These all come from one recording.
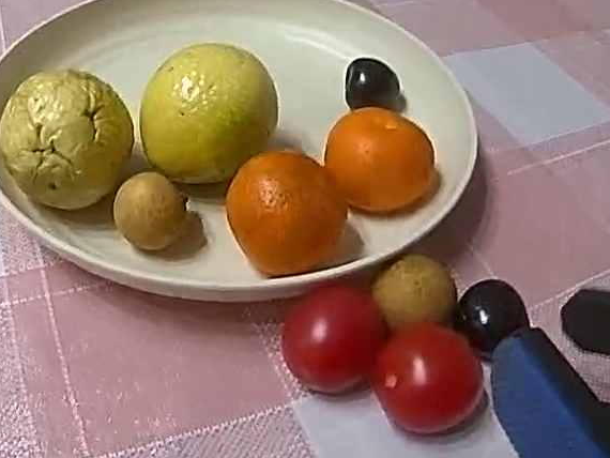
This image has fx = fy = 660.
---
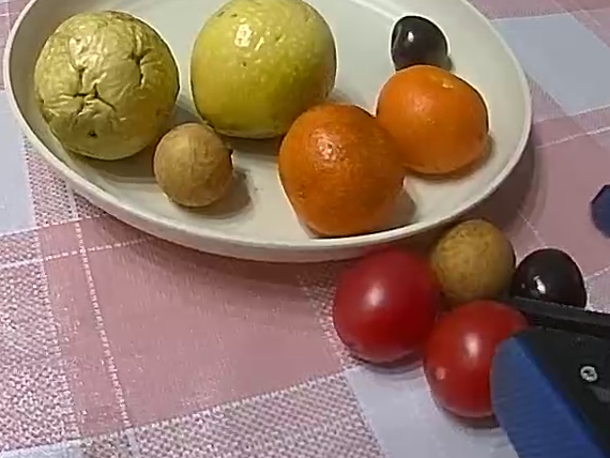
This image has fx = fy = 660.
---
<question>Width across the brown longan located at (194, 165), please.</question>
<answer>2.7 cm</answer>
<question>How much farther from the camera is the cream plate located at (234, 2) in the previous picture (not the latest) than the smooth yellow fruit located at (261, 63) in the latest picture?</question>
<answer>12.7 cm</answer>
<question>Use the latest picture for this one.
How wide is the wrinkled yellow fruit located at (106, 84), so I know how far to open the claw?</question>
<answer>4.6 cm</answer>
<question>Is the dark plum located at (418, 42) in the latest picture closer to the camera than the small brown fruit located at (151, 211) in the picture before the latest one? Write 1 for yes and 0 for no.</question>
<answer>0</answer>
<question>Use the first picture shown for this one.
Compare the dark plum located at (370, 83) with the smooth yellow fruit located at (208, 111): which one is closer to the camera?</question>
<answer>The smooth yellow fruit</answer>
